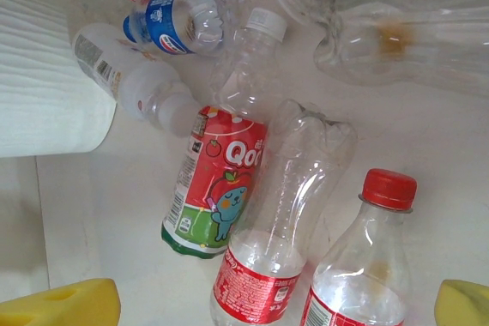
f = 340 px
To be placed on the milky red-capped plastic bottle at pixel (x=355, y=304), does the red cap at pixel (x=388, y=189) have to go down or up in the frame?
Down
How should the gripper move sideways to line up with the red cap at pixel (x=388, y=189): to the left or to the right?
Right
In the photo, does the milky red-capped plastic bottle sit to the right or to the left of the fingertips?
Right
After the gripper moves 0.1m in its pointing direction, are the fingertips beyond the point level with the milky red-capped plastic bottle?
Yes
